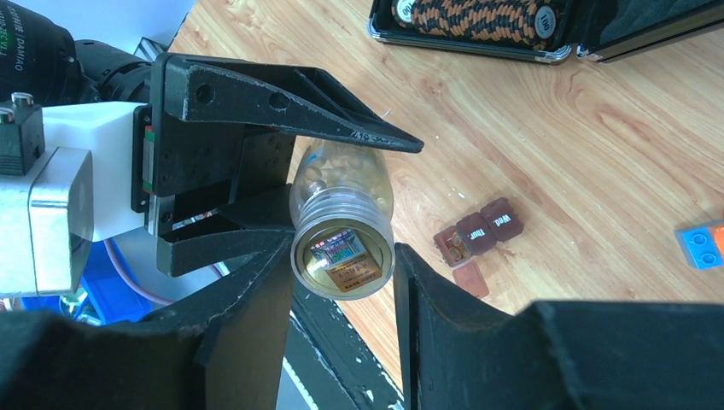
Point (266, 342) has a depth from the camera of 106 mm.
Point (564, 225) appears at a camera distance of 354 mm.
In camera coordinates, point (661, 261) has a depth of 320 mm.
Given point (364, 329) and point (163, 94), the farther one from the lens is point (364, 329).
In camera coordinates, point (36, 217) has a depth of 107 mm.
